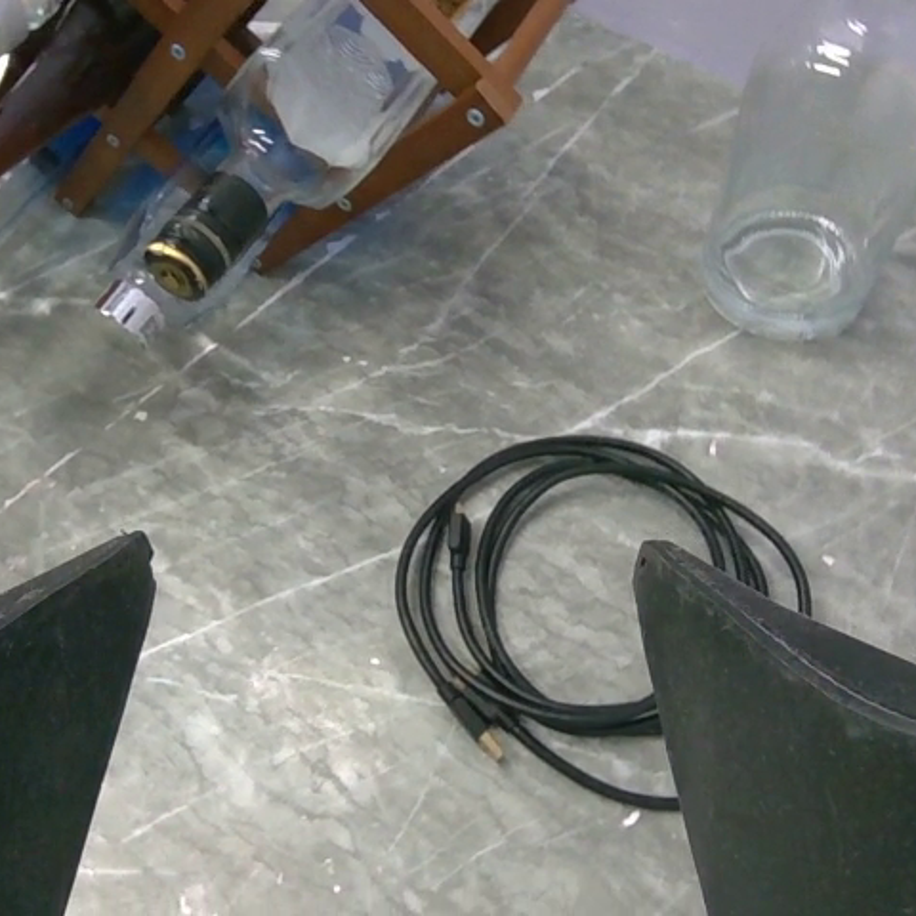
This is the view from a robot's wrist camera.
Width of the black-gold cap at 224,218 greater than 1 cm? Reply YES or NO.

YES.

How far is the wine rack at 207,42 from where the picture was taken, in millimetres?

About 378 mm.

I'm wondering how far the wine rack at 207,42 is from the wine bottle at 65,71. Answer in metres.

About 0.080 m.

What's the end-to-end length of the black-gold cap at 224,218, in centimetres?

About 5.4 cm.

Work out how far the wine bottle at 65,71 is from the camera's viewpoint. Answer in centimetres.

About 40.3 cm.

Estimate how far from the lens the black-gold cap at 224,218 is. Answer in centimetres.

About 32.8 cm.

